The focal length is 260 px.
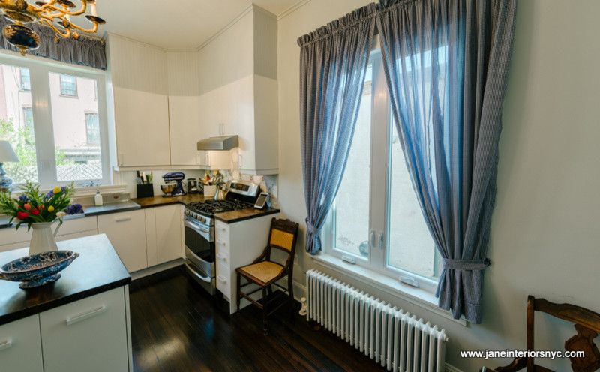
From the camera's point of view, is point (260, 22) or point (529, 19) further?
point (260, 22)

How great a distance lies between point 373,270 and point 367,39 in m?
1.83

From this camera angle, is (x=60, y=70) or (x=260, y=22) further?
(x=60, y=70)

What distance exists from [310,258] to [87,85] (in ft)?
11.7

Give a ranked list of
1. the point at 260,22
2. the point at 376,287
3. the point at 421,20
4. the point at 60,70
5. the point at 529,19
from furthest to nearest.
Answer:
the point at 60,70, the point at 260,22, the point at 376,287, the point at 421,20, the point at 529,19

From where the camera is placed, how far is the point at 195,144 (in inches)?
146

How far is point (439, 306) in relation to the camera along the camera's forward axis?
1648 mm

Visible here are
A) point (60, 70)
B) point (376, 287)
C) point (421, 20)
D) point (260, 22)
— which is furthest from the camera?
point (60, 70)

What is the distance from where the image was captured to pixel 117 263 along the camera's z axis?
1.52m

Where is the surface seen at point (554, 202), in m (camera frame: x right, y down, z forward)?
(1.29, 0.09, 1.30)

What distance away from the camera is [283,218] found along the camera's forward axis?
2.85 metres

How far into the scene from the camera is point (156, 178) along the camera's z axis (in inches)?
148

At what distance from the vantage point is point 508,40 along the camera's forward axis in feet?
4.28

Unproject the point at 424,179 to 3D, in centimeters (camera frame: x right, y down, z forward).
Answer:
(80, -4, 165)

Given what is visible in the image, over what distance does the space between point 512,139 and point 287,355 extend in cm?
212

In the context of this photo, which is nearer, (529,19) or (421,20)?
(529,19)

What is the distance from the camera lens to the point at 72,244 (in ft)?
6.04

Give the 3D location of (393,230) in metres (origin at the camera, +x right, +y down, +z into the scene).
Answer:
(0.75, 0.36, 2.05)

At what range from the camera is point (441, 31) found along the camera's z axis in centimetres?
154

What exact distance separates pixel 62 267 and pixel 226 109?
7.27 feet

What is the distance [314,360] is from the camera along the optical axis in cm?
198

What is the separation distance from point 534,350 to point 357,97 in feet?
6.18

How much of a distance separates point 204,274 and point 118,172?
6.09 ft
